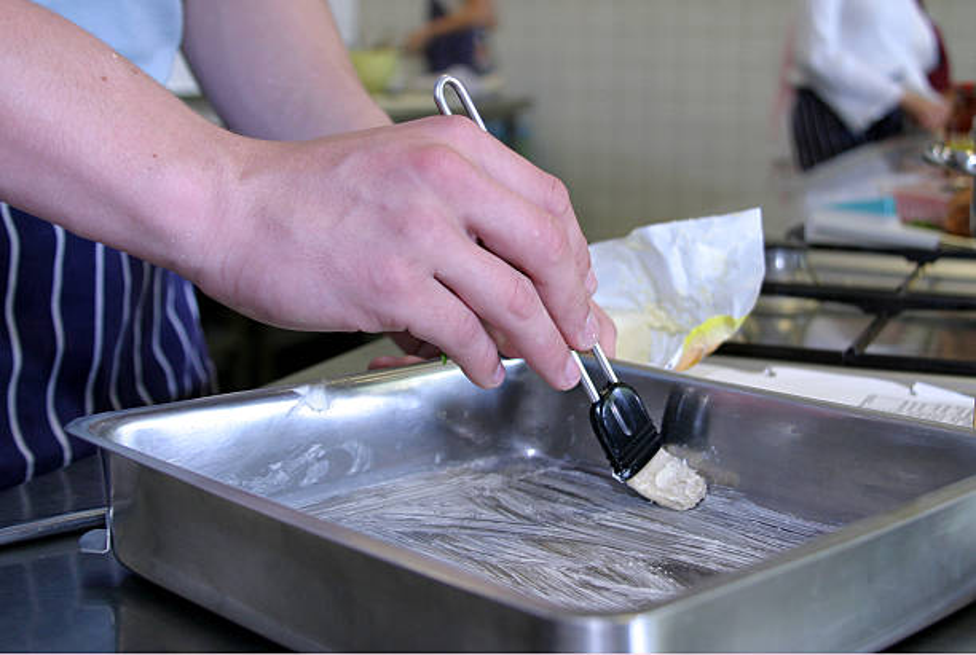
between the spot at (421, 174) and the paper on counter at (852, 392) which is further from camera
paper on counter at (852, 392)
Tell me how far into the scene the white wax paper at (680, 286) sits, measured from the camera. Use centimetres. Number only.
83.9
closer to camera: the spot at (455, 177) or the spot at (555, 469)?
spot at (455, 177)
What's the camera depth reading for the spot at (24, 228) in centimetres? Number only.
79.9
